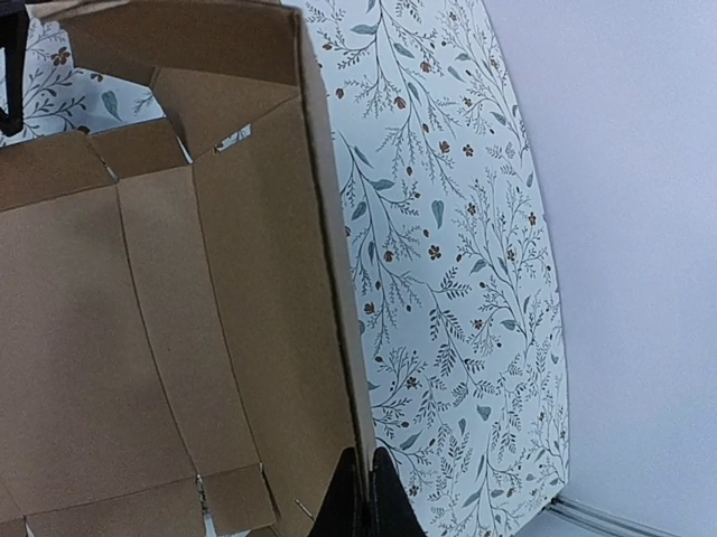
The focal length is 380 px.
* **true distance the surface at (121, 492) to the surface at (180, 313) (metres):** 0.174
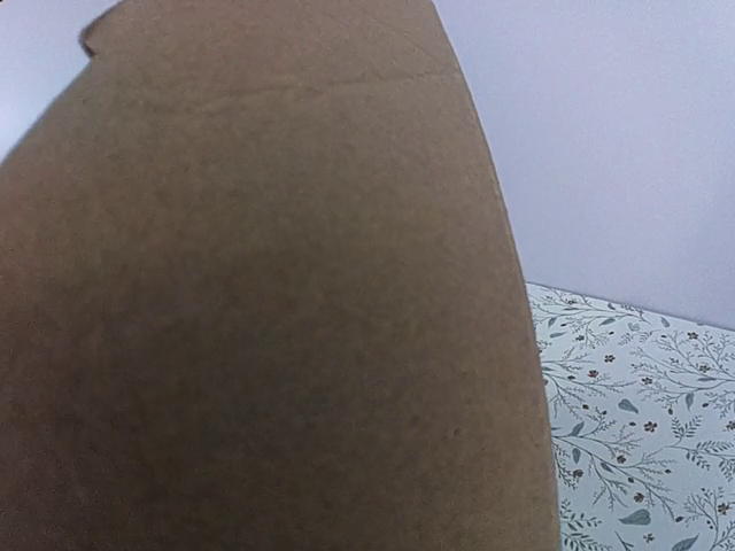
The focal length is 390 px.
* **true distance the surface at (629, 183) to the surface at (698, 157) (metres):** 0.121
